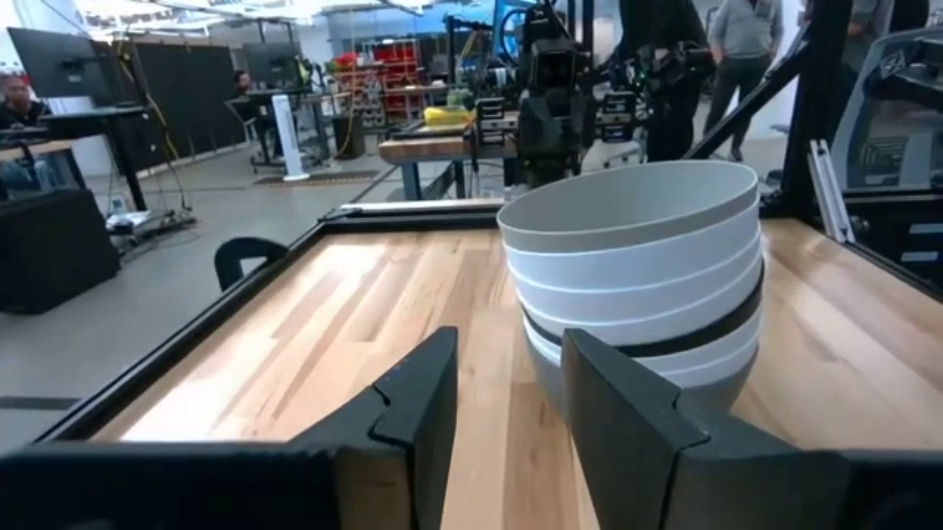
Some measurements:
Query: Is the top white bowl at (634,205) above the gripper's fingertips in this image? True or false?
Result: True
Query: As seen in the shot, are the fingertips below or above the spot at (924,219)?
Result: Below
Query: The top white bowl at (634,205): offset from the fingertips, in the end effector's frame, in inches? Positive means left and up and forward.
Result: -4.3, -0.9, 10.3
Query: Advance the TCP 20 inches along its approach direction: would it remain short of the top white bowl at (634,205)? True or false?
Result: False
